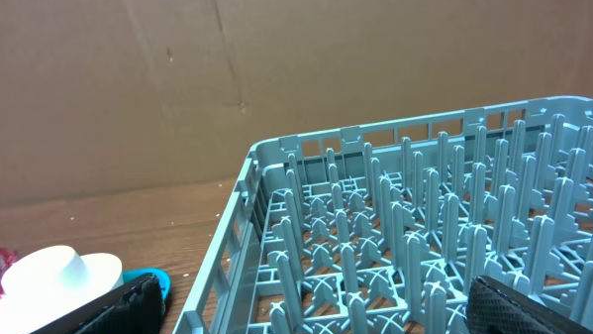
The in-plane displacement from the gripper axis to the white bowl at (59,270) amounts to 24.2 cm to the left and 13.7 cm down.
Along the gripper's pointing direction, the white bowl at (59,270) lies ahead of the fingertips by 16.3 cm.
